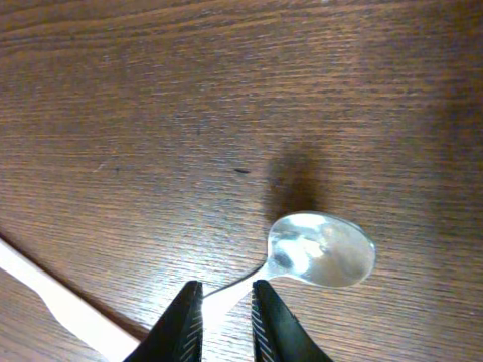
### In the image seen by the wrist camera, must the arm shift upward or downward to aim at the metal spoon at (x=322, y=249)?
Up.

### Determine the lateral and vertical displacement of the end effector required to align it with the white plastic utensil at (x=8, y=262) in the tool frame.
Left 11 centimetres, down 4 centimetres.

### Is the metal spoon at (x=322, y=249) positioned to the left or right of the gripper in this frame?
Right.

